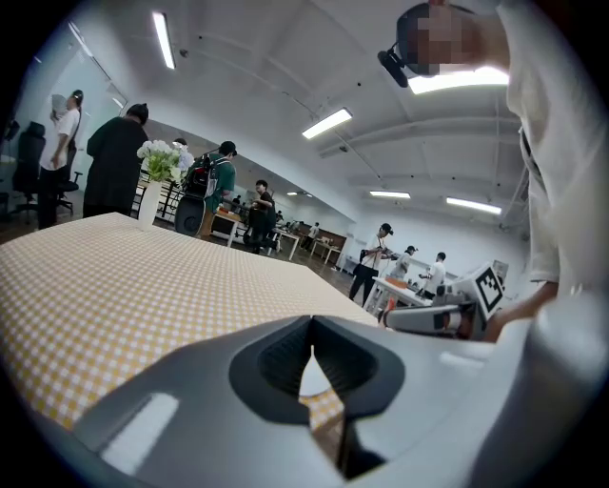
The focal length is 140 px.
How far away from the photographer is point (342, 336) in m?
0.075

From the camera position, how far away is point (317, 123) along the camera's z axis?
1.992 meters

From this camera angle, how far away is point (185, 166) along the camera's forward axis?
419mm

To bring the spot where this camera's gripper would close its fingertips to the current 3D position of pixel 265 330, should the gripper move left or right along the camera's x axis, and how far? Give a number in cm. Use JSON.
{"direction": "left", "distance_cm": 3.4}

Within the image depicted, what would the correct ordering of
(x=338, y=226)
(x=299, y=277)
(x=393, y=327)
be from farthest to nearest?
(x=338, y=226), (x=299, y=277), (x=393, y=327)

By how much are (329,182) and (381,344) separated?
15.748 feet

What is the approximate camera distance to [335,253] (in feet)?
18.447

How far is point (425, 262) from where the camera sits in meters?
3.394

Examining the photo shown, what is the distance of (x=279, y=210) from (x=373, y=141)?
397.0 centimetres

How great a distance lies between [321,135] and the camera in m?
3.174

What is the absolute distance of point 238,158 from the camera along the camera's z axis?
329.9 centimetres

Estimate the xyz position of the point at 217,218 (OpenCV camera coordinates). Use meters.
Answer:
(-2.276, -0.606, 3.246)

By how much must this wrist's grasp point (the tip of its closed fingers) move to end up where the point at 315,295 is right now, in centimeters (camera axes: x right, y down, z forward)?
(2.5, 17.4, 47.9)

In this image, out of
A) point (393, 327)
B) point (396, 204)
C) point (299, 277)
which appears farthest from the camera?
point (396, 204)

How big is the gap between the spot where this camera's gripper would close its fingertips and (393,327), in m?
0.124

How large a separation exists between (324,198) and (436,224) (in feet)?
11.501

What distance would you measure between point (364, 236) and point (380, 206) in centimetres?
126.2

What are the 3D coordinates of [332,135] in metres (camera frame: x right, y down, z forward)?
(0.610, -2.632, 3.025)

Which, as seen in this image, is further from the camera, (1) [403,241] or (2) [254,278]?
(1) [403,241]

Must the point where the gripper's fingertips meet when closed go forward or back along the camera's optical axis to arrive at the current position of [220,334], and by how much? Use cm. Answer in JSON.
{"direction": "forward", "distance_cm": 10.4}

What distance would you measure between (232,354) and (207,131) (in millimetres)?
4077

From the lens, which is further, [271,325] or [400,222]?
[400,222]

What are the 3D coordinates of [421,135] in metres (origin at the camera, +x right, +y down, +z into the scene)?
(2.007, -1.897, 1.782)

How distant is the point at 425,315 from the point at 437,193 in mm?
4618

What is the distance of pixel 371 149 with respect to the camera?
291.7cm

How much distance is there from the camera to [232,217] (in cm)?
230.7

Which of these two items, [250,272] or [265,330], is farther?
[250,272]
